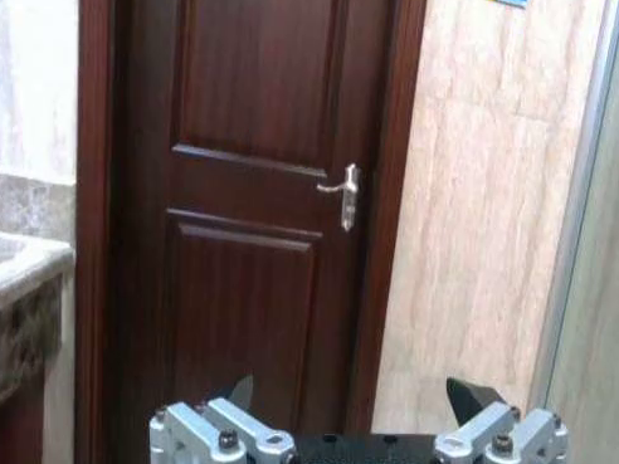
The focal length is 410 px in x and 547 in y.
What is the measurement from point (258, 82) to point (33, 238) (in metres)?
0.632

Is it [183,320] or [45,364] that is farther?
[183,320]

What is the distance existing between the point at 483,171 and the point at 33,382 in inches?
48.60

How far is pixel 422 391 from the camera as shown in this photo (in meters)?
1.160

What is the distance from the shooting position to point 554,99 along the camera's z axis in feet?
3.625

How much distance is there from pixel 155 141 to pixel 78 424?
595mm

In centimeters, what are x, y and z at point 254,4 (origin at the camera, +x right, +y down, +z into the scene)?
(-14.4, -45.6, 111.0)

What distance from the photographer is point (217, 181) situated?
1149 millimetres

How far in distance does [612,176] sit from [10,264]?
1.448 m

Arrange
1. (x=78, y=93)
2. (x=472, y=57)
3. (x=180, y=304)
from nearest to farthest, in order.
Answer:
(x=78, y=93) → (x=472, y=57) → (x=180, y=304)

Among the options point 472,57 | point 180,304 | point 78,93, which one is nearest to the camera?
point 78,93

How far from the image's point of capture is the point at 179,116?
3.686 feet

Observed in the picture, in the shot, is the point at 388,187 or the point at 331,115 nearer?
the point at 388,187

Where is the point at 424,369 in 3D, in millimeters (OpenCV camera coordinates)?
(336, 299, 1154)

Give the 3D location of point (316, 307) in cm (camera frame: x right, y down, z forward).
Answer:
(2.3, 16.9, 120.8)

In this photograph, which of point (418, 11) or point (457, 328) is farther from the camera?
point (457, 328)

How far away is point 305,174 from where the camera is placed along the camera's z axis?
1.164 metres

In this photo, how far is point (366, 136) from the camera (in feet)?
3.821

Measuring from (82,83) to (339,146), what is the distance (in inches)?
25.48

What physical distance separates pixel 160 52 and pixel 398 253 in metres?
0.752

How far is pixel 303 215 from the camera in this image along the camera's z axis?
1176mm

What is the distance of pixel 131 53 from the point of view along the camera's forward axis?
3.567 ft

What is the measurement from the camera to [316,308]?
1209 millimetres
